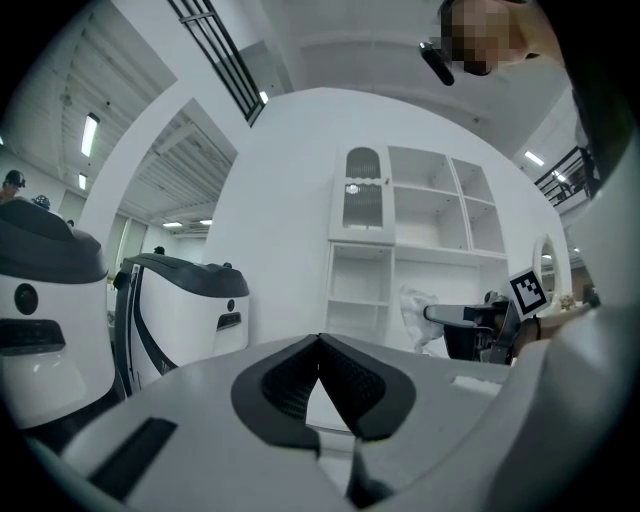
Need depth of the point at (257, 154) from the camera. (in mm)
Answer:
1332mm.
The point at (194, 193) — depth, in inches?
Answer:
103.2in.
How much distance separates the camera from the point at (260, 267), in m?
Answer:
1.014m.
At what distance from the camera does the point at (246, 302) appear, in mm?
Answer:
741mm.
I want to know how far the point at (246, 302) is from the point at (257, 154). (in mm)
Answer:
1458mm.
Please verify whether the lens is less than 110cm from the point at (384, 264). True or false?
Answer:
True.
